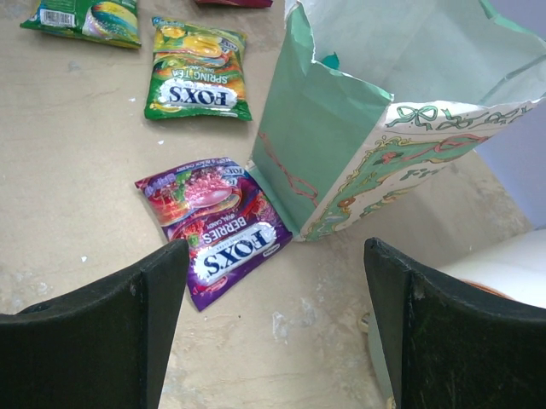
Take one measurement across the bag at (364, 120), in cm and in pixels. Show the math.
Actual size ≈ 21.0 cm
Opposite edges: (262, 120), (517, 120)
Apparent size = 517 - 262 = 255 px
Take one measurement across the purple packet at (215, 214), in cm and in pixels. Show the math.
Actual size ≈ 14.3 cm
Opposite edges: (190, 163), (245, 274)
Apparent size = sqrt((245 - 190)^2 + (274 - 163)^2) = 124 px
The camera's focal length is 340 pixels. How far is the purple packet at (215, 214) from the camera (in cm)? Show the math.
Distance from the camera = focal length * actual size / apparent size = 340 * 14.3 / 124 = 39.2 cm
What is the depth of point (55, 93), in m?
0.407
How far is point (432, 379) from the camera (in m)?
0.085
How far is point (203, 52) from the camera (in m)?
0.448
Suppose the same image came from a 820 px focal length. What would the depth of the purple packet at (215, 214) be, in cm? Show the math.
Distance from the camera = focal length * actual size / apparent size = 820 * 14.3 / 124 = 94.6 cm
